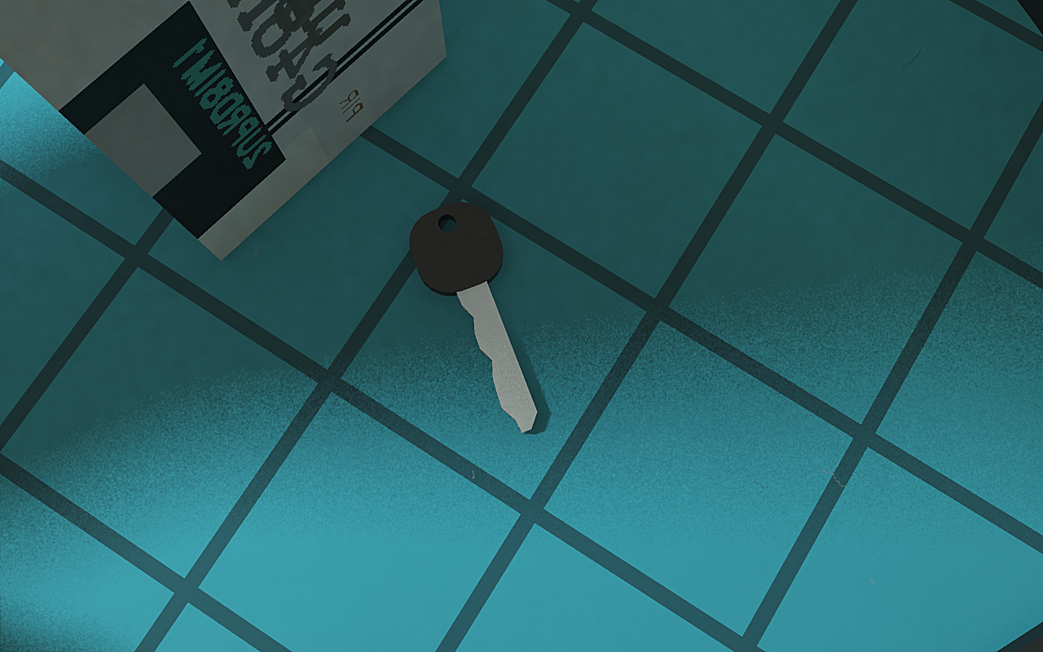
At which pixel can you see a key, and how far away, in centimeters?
(468, 279), 21.0 centimeters

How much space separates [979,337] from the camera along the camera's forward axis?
213 millimetres

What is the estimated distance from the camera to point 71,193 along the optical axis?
0.22 m

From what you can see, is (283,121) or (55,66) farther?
(283,121)

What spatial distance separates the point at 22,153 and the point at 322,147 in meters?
0.07

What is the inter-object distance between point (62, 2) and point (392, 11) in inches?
3.03

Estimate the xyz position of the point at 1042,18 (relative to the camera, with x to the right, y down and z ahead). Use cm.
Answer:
(6.9, -4.1, 12.7)

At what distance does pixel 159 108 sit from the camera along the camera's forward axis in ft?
0.51

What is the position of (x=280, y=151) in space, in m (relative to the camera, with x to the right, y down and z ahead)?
(-0.049, -0.036, 0.196)

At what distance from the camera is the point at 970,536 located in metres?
0.20

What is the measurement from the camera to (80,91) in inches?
5.38

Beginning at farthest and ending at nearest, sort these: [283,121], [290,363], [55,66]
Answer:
1. [290,363]
2. [283,121]
3. [55,66]

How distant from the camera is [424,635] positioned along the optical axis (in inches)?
7.82

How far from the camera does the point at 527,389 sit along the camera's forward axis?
206 millimetres

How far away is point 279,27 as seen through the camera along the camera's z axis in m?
0.16

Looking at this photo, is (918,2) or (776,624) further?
(918,2)

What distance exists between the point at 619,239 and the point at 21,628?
5.92 inches

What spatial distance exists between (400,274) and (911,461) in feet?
0.39
